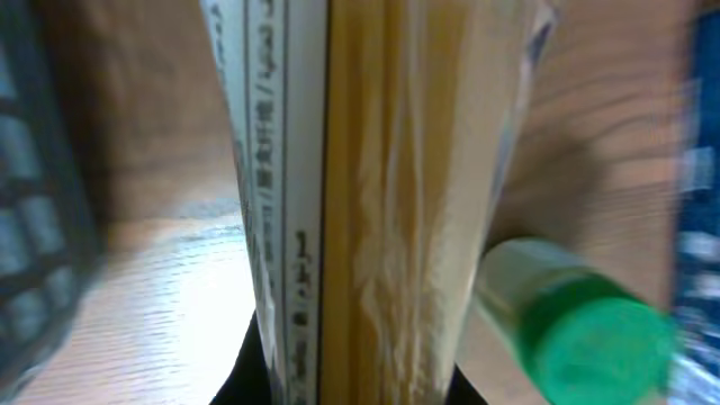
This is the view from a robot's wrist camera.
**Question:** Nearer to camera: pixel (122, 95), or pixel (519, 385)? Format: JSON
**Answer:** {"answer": "pixel (122, 95)"}

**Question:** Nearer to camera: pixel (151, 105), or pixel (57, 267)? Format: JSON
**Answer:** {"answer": "pixel (57, 267)"}

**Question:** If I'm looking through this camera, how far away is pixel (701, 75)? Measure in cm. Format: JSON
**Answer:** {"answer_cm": 21.4}

